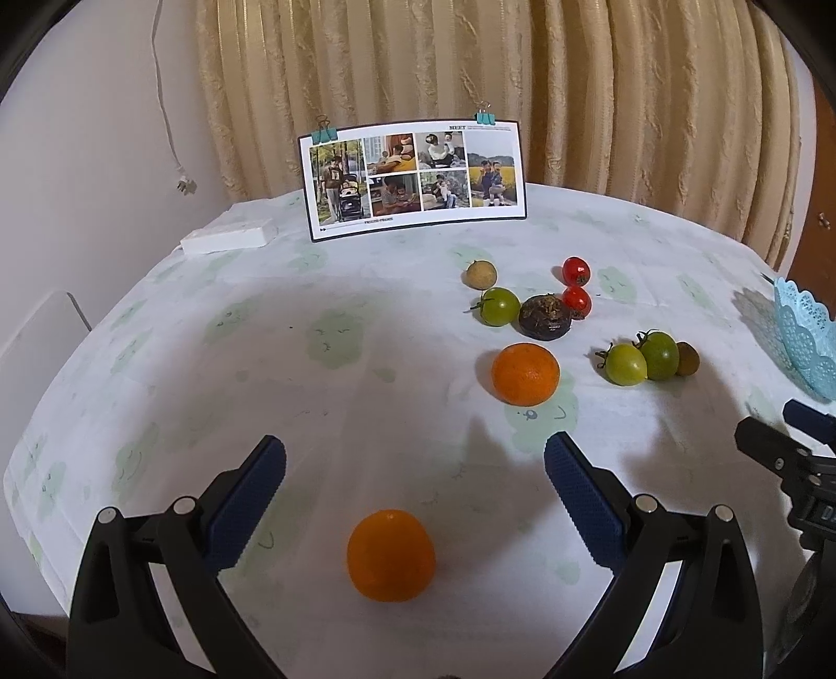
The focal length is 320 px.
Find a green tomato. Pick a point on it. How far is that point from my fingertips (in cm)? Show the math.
Where the fingertips would meet: pixel (413, 427), depth ≈ 13.1 cm
Green tomato: pixel (497, 305), depth ≈ 22.8 cm
Ahead = object depth - fingertip depth = 22.8 - 13.1 = 9.7 cm
Right of the fingertips ≈ 6.1 cm
Down from the fingertips ≈ -6.3 cm
Straight-line distance = √(ahead² + right² + down²) = √(9.7² + 6.1² + (-6.3)²) = 13.1 cm
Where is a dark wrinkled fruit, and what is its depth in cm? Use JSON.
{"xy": [544, 314], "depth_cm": 21.6}
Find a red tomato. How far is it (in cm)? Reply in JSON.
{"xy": [576, 298], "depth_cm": 23.2}
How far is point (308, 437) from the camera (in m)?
0.176
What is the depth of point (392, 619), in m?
0.101
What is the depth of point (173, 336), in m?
0.263
